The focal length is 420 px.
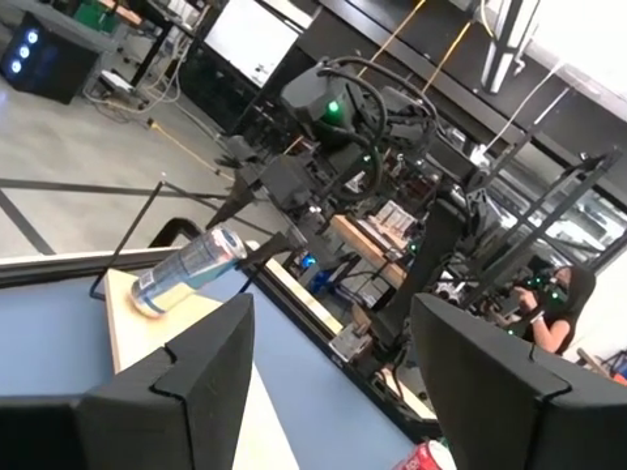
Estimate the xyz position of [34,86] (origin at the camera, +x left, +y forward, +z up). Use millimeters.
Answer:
(1768, 2598, 940)

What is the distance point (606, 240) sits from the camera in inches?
109.94

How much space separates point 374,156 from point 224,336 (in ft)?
1.360

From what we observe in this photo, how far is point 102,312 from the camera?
49.2cm

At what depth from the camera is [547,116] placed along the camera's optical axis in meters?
3.178

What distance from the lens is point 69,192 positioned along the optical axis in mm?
2069

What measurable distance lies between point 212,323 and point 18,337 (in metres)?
0.413

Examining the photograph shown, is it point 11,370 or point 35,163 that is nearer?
point 11,370

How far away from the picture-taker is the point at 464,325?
0.281ft

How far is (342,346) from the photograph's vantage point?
82.5 centimetres

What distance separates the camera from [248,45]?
3.422m

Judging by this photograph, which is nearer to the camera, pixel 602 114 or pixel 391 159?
pixel 391 159

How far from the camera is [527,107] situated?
323.1 centimetres

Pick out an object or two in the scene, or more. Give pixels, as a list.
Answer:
- shelf (153, 345)

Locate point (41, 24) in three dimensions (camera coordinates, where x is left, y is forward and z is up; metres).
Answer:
(1.612, 2.429, 1.249)

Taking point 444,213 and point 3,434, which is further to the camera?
point 444,213

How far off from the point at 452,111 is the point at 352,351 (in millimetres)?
2998

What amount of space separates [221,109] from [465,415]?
380.9 cm
